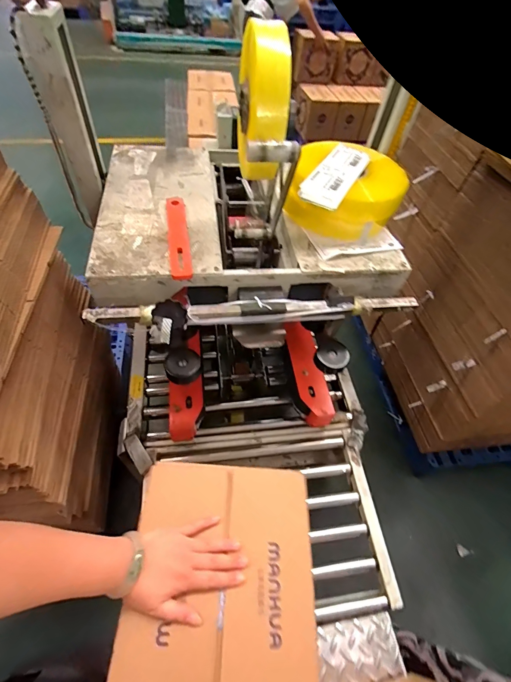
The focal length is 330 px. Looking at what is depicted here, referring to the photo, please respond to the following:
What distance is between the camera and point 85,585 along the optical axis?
0.382 metres

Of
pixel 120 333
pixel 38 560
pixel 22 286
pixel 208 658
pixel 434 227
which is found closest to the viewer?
pixel 38 560

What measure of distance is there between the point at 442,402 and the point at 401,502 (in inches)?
20.27

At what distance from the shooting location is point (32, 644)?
94.1 centimetres

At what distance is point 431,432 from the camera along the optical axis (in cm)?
128.0

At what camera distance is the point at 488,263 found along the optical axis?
1.013 metres

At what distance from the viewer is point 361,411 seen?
1.041 meters

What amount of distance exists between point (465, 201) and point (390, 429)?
1004mm

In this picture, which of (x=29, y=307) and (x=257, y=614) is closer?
(x=257, y=614)

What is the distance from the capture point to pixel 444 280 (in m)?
1.195

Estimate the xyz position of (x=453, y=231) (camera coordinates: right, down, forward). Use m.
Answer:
(0.687, -0.380, 1.148)

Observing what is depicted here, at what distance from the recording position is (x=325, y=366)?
77.2 cm

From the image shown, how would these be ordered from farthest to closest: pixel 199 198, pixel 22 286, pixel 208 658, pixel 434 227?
1. pixel 434 227
2. pixel 199 198
3. pixel 22 286
4. pixel 208 658

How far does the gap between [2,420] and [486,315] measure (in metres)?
1.270

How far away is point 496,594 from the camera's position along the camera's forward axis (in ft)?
4.592

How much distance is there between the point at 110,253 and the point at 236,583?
0.624m

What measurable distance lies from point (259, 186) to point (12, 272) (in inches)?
24.12

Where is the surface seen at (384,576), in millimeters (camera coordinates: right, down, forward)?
(310, 564, 794)

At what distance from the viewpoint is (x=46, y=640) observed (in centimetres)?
95.5

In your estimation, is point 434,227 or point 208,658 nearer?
point 208,658

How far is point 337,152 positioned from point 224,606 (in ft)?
3.081

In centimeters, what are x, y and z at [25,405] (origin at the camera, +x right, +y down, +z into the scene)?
(-46.3, 12.9, 66.7)
